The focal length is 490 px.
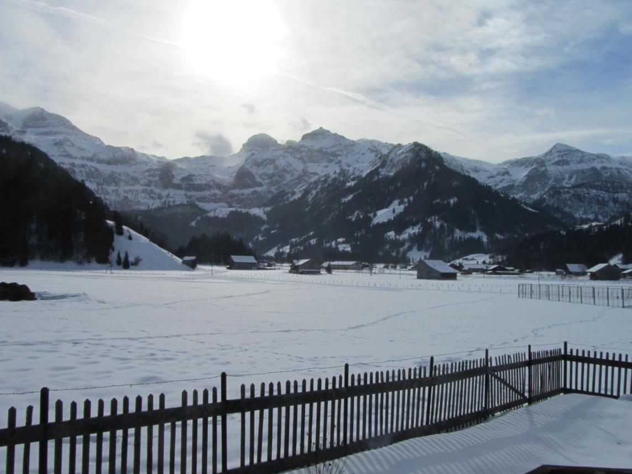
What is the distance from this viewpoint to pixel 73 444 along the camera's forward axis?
19.6 feet

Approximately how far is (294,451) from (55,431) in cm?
368

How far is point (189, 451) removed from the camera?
8.67m

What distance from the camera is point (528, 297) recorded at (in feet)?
192

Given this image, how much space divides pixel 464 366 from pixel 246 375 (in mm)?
6074

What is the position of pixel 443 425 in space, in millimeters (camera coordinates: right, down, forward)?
(2663, 3956, 10313)

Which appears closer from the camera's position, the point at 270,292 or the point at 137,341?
the point at 137,341

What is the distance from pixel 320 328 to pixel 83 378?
46.5ft

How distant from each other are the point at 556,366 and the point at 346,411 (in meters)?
8.32

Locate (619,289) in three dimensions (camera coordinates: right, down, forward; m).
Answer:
(48.43, 8.43, 79.13)

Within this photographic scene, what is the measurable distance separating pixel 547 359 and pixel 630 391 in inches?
127

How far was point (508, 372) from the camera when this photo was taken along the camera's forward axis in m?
12.2

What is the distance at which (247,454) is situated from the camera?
8.93 meters

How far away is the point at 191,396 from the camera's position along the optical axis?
12.1 metres

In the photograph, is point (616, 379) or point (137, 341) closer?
point (616, 379)

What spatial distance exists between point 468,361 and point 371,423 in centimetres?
305

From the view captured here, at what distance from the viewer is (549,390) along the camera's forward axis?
13.7m

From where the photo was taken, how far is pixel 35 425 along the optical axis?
5746 millimetres

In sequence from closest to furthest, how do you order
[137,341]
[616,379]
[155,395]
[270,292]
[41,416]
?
1. [41,416]
2. [155,395]
3. [616,379]
4. [137,341]
5. [270,292]

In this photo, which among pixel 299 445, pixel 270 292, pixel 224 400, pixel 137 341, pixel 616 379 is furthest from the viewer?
pixel 270 292

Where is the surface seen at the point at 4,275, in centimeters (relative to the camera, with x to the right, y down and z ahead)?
(-4561, 570, 7136)

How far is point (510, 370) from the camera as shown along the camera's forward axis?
40.3 ft

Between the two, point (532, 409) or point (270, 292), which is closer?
point (532, 409)
